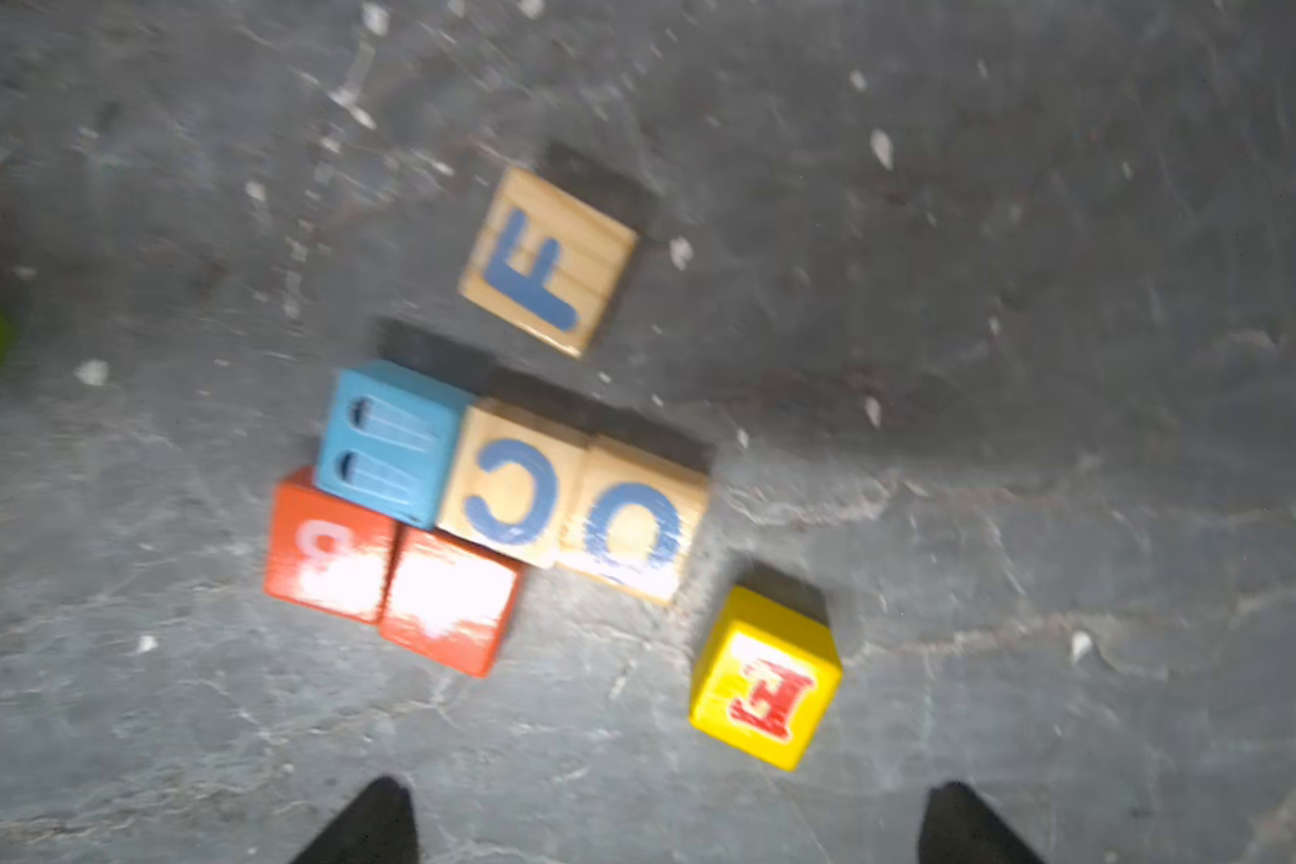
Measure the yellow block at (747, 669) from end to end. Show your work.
Real size ≈ 3.2 cm
Edges: (704, 649), (826, 708)
Size in the image = √((826 − 704)² + (708 − 649)²) = 136 px
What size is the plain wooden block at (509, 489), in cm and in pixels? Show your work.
Real size ≈ 3.3 cm
Edges: (491, 549), (534, 415)
Size in the image = √((534 − 491)² + (549 − 415)²) = 141 px
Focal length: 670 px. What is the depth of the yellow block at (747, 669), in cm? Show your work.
Distance from the camera = focal length × real size ÷ size in the image = 670 × 3.2 ÷ 136 = 15.8 cm
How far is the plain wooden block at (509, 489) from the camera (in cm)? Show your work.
Distance from the camera = focal length × real size ÷ size in the image = 670 × 3.3 ÷ 141 = 15.7 cm
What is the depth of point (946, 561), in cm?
17.3
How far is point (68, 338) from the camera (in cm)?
17.4
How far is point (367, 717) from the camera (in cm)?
19.1
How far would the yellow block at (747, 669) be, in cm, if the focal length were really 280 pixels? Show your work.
Distance from the camera = focal length × real size ÷ size in the image = 280 × 3.2 ÷ 136 = 6.6 cm
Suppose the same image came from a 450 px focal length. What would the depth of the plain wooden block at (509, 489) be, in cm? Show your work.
Distance from the camera = focal length × real size ÷ size in the image = 450 × 3.3 ÷ 141 = 10.5 cm
